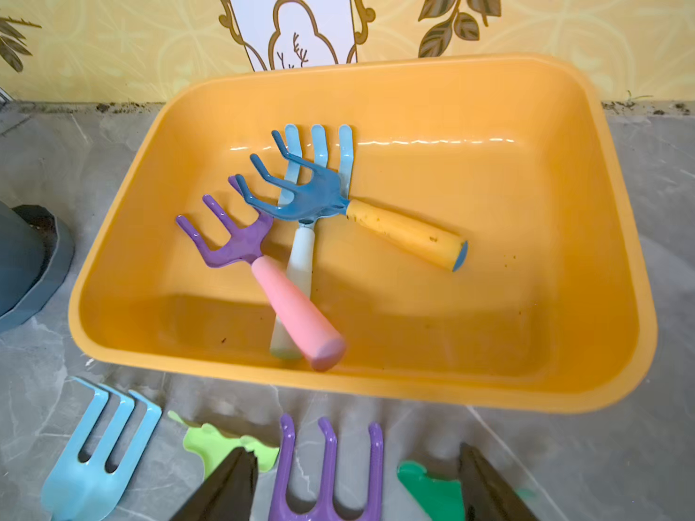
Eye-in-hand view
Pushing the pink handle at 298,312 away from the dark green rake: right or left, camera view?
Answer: left
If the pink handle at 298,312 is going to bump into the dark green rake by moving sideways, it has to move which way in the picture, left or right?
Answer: right
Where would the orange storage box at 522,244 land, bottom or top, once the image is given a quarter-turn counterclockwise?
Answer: top
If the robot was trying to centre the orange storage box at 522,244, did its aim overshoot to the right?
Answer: no
